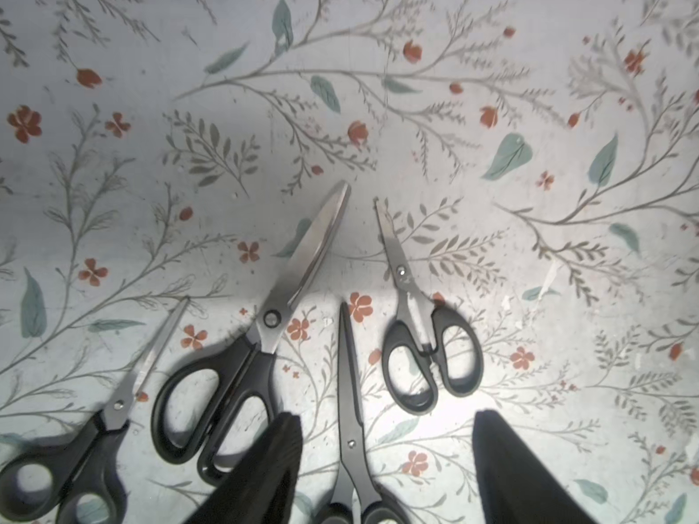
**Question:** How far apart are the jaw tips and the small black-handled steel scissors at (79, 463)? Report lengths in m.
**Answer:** around 0.181 m

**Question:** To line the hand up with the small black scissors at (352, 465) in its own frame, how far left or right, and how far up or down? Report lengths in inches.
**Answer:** left by 0.7 in / down by 3.7 in

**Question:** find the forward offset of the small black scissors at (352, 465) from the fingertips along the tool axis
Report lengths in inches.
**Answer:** around 1.7 in

